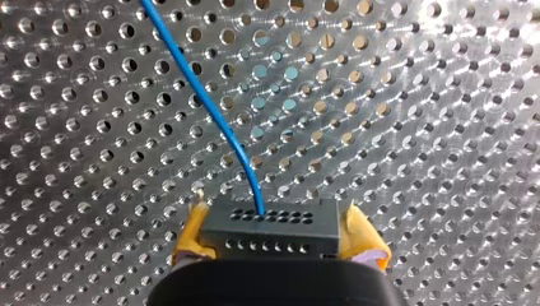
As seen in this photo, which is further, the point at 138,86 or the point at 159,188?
the point at 159,188

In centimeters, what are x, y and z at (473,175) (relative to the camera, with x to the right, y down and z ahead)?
(13.7, 0.8, 26.2)

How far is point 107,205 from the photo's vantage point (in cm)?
27.3

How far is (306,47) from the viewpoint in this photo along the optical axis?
0.768 feet

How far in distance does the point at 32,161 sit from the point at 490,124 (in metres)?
0.305

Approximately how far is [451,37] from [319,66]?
8.0 centimetres

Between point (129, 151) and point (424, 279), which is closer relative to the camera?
point (129, 151)

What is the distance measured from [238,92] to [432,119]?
126mm

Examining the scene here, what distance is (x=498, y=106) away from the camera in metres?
0.245

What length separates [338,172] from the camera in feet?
0.860

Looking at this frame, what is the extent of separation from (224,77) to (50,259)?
0.192 metres

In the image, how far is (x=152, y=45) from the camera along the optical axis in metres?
0.234

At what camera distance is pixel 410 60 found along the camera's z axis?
23.8 centimetres

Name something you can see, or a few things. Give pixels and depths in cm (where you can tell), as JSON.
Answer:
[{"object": "blue cable", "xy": [210, 109]}, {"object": "perforated table", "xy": [446, 128], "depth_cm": 25.0}]

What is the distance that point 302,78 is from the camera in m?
0.240

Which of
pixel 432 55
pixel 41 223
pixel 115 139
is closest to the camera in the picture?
pixel 432 55

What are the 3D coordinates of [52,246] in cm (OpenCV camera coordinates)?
(-16.2, 6.1, 28.5)

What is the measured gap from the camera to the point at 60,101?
0.810ft
